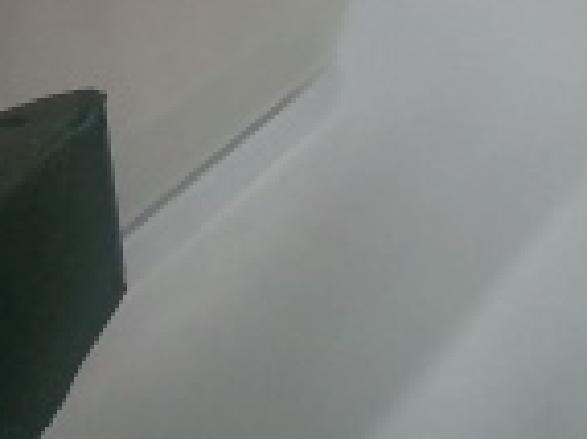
<question>distance from camera to point (543, 416)?</question>
<answer>14.6cm.</answer>
<question>Estimate how far from the lens point (252, 342) is.</question>
<answer>Approximately 15.2cm.</answer>
<question>How far back from the lens is point (564, 88)?</question>
<answer>Estimated at 19.0cm.</answer>
<question>What is the depth value of point (449, 391)?</question>
<answer>Depth: 14.8cm.</answer>
<question>what is distance between point (560, 51) and point (564, 88)</question>
<answer>I get 1.2cm.</answer>
<question>How far into the scene is point (560, 51), counting from the camera?</question>
<answer>That's 19.7cm.</answer>
<question>What's the z-distance of point (199, 149) from the camera?</question>
<answer>16.0cm from the camera.</answer>
